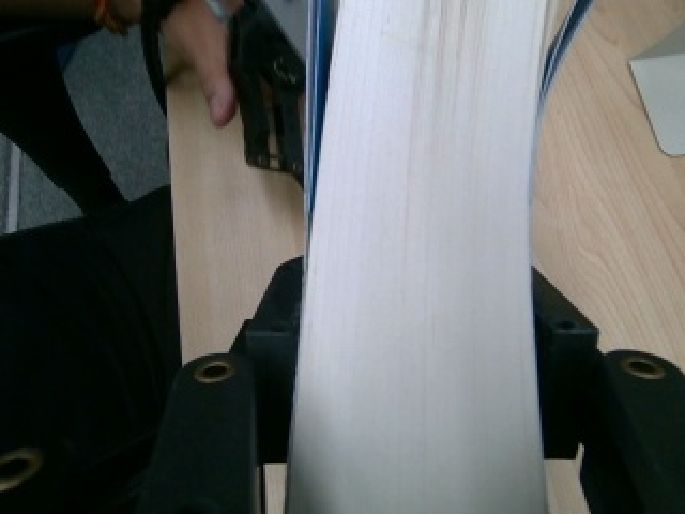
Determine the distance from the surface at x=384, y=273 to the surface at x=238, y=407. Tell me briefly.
~29 millimetres
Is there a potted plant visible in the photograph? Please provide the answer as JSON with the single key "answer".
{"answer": "no"}
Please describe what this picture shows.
A black gripper holds a thick book with its page edges facing the camera above a light wooden table, while a person's hand is visible in the background.
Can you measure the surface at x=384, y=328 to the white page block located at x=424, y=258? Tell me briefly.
Estimated: 13 millimetres.
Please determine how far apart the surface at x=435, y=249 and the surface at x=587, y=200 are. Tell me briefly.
Roughly 292 millimetres in a straight line.
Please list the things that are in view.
Book, black gripper, wooden table, hand, grey floor
